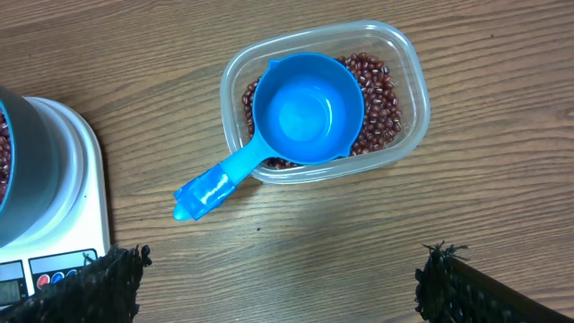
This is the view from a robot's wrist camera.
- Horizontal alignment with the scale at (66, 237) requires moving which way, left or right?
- Left.
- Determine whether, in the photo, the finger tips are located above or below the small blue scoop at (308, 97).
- Below.
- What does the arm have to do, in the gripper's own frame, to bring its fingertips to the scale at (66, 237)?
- Left by 0.211 meters / down by 0.112 meters / forward by 0.149 meters.
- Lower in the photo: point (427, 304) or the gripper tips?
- Point (427, 304).
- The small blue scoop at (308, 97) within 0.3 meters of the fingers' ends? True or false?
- True.
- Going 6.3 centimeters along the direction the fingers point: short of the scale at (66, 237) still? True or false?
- True.
